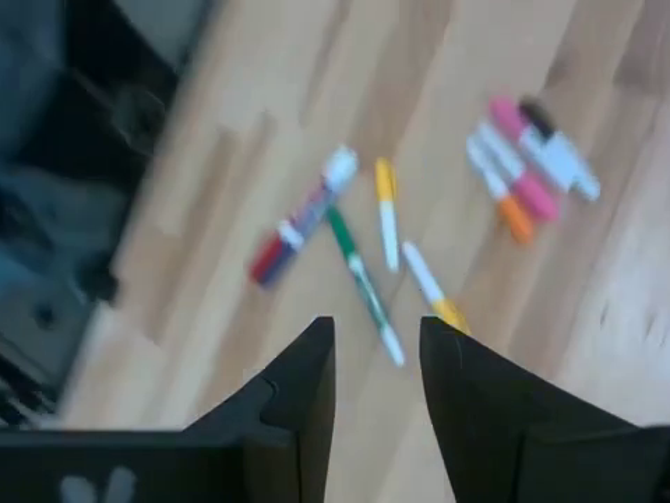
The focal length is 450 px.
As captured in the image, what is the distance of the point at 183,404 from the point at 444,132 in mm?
326

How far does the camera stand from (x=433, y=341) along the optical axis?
0.093 meters

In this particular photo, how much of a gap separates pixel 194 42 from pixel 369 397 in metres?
0.378

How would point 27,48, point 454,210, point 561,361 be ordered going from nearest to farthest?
point 561,361
point 454,210
point 27,48

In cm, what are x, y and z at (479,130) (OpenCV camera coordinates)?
(11.1, -9.2, 34.7)

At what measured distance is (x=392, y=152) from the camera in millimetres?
369

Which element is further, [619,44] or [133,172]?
[133,172]

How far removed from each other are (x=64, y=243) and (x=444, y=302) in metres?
0.373

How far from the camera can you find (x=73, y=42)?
39.6 cm

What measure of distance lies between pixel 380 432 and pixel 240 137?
283 millimetres

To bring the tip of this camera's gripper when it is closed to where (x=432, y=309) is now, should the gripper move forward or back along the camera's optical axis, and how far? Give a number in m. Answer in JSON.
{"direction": "forward", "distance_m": 0.235}

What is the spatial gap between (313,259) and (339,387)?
0.106 metres

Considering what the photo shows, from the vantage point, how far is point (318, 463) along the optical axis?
7.6 cm

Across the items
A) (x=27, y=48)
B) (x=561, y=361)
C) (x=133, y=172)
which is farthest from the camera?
(x=133, y=172)

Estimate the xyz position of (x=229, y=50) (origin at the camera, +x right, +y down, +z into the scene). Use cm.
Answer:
(-10.2, -19.4, 43.7)

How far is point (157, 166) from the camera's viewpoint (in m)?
0.451

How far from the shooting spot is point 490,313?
0.330 metres

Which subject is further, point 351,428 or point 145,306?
point 145,306

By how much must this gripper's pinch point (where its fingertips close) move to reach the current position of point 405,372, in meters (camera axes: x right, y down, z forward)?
(0.044, 0.073, 0.236)

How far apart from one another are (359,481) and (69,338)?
330mm

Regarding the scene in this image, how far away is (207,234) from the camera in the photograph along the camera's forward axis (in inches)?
16.57

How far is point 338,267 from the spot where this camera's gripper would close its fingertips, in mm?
264

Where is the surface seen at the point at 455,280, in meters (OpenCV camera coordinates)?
(0.091, 0.022, 0.340)

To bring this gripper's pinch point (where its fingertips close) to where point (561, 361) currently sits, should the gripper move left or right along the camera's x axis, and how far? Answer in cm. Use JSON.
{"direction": "right", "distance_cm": 14.6}

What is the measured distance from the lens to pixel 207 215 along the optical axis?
423mm

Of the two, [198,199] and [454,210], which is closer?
[454,210]

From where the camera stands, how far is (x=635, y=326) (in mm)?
298
